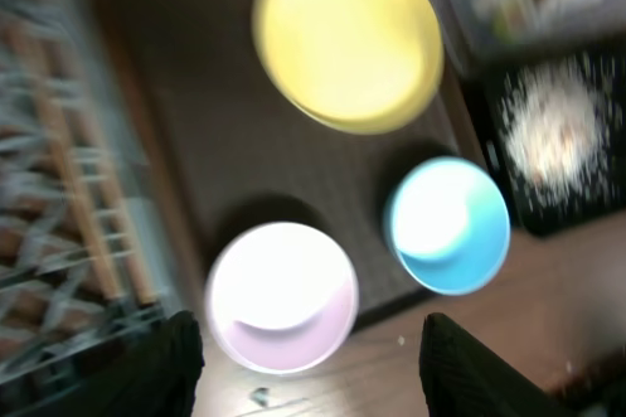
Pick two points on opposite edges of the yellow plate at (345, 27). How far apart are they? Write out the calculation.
True size ≈ 18.5 cm
Edges: (257, 48), (441, 48)
Apparent size = 441 − 257 = 184 px
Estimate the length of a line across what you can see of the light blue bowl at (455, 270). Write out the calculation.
True size ≈ 11.4 cm
Edges: (407, 269), (493, 183)
Apparent size = √((493 − 407)² + (269 − 183)²) = 122 px
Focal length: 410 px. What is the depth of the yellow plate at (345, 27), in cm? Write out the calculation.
Depth = focal length × true size ÷ apparent size = 410 × 18.5 ÷ 184 = 41.2 cm
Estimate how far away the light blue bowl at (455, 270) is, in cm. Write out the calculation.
Depth = focal length × true size ÷ apparent size = 410 × 11.4 ÷ 122 = 38.3 cm
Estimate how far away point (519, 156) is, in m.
0.443
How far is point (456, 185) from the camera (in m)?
0.398
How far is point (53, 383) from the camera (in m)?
0.316
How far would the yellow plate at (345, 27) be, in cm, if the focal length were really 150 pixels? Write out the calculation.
Depth = focal length × true size ÷ apparent size = 150 × 18.5 ÷ 184 = 15.1 cm
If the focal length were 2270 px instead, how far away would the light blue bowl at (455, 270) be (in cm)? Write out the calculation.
Depth = focal length × true size ÷ apparent size = 2270 × 11.4 ÷ 122 = 212.1 cm
